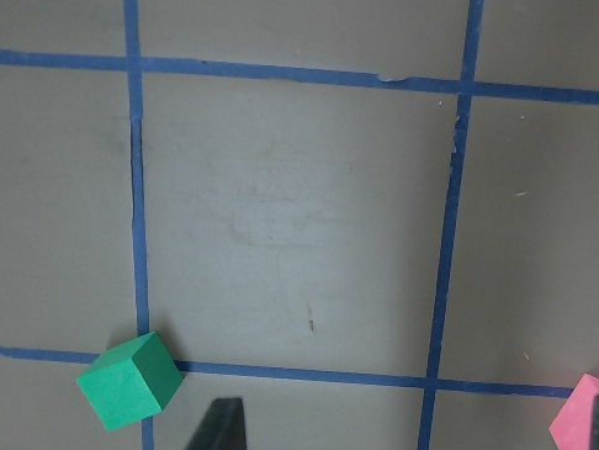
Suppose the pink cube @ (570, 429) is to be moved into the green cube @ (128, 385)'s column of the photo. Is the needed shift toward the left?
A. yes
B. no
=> A. yes
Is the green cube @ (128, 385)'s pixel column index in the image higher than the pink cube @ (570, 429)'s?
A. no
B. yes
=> A. no
